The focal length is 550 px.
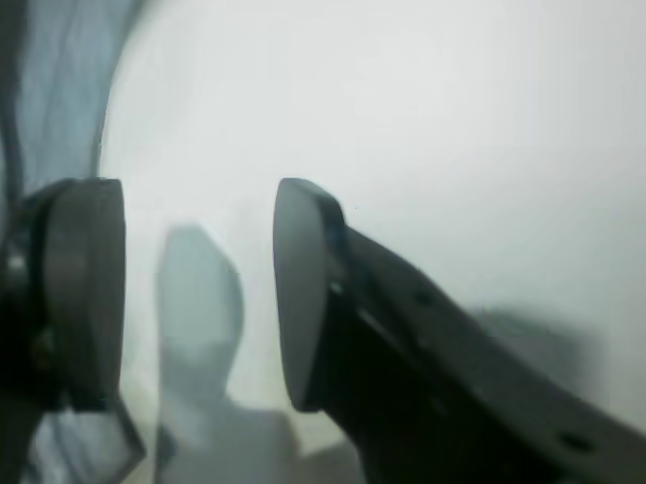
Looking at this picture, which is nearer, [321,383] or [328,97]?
[321,383]

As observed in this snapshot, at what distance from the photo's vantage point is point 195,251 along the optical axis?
0.148 m

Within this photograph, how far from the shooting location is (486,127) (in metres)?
0.131

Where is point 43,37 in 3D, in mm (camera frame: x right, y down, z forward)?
(-83, -61, 151)

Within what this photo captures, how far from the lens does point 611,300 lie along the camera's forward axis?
0.128 m

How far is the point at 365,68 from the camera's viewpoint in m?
0.136

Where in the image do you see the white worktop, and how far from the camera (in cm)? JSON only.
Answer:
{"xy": [486, 90], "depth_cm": 13.1}

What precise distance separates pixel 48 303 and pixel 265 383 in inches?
3.05

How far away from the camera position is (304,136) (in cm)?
14.0

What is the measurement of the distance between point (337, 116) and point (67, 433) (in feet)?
0.383

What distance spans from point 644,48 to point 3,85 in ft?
0.543

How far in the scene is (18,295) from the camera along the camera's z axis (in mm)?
77

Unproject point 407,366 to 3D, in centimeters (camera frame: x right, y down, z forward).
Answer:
(1.0, 1.6, 7.1)

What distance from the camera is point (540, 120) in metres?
0.130

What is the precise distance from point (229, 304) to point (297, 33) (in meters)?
0.072

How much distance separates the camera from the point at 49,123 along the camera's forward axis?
0.153 meters

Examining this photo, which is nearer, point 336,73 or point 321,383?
point 321,383
